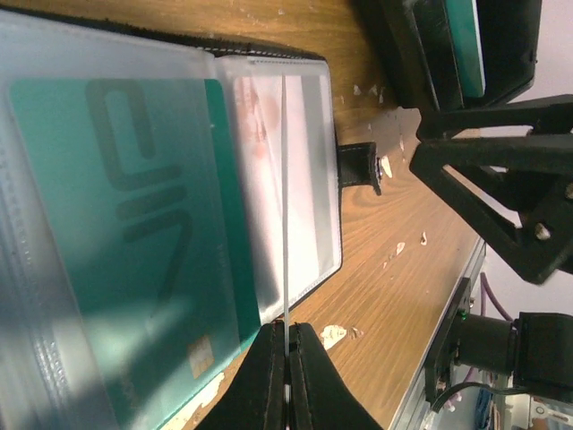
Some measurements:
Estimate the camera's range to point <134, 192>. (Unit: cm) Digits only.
8.0

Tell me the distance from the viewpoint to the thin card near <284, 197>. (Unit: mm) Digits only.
133

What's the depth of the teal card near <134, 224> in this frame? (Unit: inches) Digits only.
3.2

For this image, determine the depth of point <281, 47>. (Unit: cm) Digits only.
14.0

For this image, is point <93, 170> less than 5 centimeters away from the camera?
nope

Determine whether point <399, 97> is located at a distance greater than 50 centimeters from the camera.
nope

